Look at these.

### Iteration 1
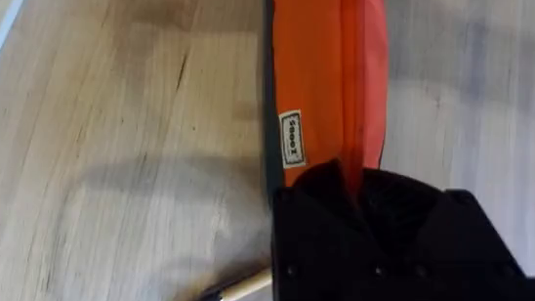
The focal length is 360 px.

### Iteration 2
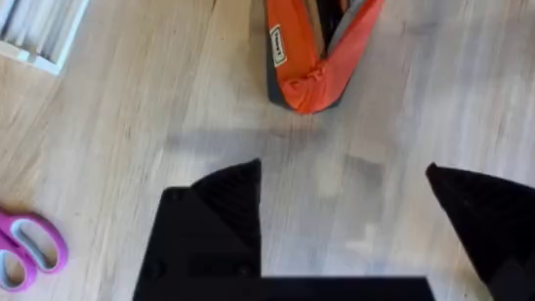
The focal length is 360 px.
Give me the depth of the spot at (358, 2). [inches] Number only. 12.4
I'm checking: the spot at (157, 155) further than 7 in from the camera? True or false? True.
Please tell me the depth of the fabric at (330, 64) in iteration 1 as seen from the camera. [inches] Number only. 8.2
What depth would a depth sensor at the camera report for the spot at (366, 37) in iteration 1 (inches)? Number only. 8.1
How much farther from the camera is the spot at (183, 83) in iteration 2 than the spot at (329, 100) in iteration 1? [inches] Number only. 7.1
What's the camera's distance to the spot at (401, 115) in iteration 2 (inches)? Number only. 15.5
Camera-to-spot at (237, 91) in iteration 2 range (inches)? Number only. 15.4
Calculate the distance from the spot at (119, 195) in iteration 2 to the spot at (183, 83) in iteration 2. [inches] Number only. 5.5
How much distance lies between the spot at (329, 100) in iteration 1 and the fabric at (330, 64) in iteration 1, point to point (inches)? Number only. 0.8
